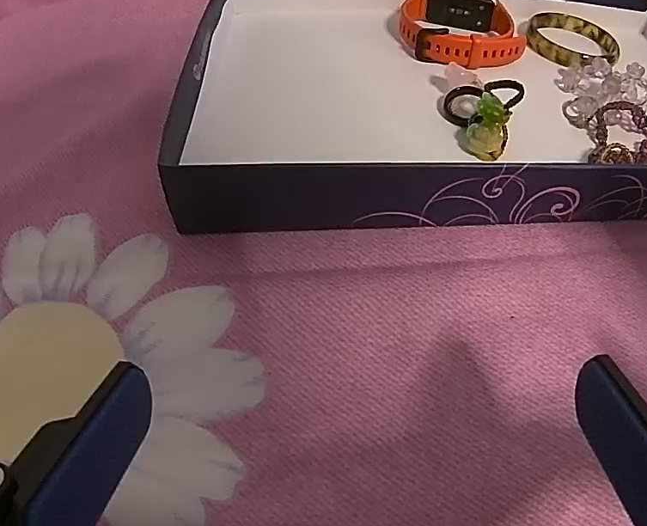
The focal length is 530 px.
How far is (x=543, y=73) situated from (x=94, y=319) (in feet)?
0.818

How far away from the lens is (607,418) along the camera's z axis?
90 mm

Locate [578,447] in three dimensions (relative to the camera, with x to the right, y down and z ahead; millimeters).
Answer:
(73, 56, 136)

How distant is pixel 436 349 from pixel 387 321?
0.059 ft

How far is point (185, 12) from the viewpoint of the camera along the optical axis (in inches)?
11.10

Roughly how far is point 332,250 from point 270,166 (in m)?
0.038

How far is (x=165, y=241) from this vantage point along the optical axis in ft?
0.608

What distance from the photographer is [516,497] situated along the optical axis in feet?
0.421

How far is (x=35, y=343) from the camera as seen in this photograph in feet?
0.514

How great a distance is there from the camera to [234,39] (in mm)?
269

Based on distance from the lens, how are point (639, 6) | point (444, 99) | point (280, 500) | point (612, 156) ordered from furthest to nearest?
1. point (639, 6)
2. point (444, 99)
3. point (612, 156)
4. point (280, 500)

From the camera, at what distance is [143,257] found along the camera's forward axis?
0.592 ft

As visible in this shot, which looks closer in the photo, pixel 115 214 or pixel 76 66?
pixel 115 214

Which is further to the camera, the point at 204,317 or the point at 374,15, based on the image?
the point at 374,15

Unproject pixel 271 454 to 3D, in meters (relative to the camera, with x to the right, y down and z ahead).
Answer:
(-0.015, 0.052, 0.138)

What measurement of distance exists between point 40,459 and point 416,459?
97mm

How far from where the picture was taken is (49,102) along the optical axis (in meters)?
0.239

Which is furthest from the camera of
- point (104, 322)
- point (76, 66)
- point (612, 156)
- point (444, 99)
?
point (76, 66)

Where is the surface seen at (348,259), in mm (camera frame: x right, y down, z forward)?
(8, -1, 180)

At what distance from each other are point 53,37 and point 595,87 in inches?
12.79

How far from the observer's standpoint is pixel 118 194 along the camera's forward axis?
0.199m

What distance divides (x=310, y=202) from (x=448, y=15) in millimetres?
182

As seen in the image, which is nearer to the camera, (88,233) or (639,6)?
(88,233)
